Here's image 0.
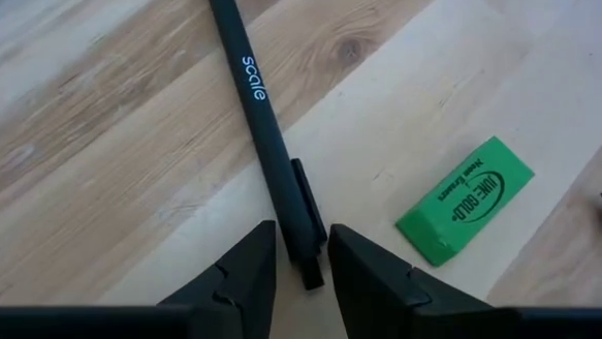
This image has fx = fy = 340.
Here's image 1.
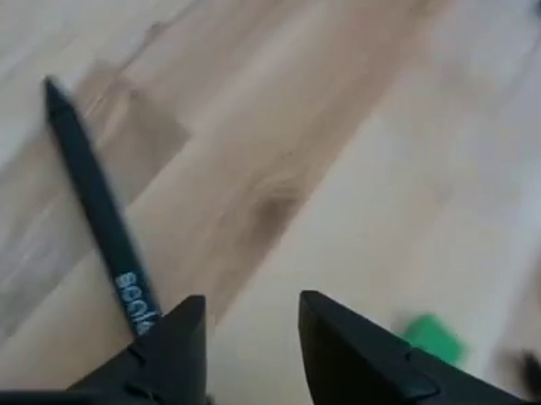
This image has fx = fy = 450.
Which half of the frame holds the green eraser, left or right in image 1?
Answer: right
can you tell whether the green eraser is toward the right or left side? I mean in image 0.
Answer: right
